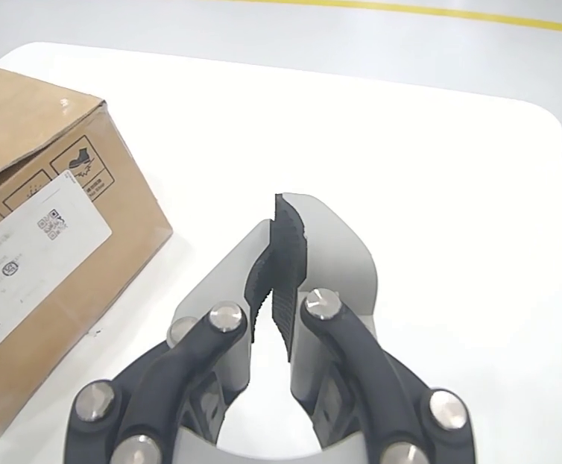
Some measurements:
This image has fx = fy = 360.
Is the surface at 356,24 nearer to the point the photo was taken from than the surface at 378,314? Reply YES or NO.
NO
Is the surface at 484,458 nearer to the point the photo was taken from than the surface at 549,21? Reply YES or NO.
YES
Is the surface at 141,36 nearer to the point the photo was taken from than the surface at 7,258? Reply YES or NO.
NO
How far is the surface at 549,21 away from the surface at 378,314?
226 cm
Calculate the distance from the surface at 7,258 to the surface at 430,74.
170 cm
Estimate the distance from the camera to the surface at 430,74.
154 cm
